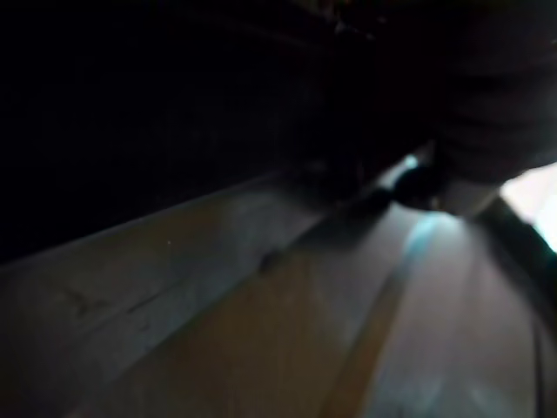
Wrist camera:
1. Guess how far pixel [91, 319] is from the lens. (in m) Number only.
0.11
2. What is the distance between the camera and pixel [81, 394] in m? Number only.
0.09
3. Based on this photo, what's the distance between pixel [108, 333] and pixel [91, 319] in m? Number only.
0.01
